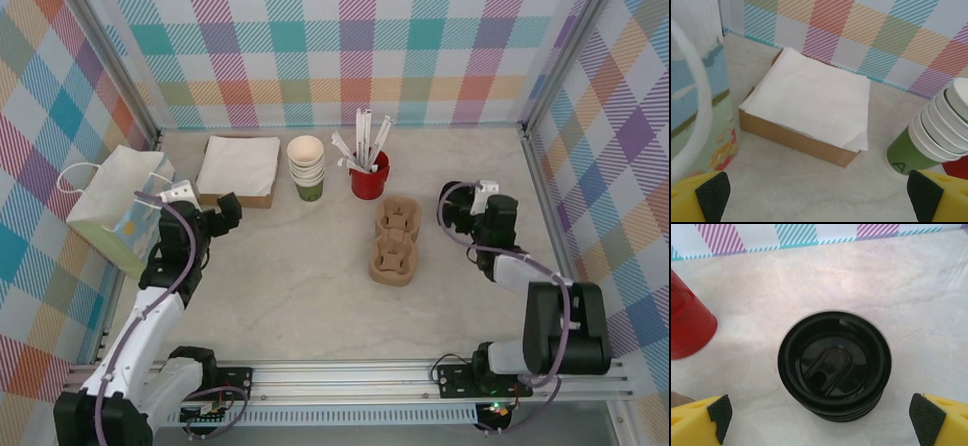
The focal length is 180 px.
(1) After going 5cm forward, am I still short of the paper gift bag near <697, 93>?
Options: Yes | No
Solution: Yes
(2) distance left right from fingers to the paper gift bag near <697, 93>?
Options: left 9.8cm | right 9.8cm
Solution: left 9.8cm
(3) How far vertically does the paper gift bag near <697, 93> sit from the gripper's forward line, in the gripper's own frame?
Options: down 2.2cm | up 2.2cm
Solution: up 2.2cm
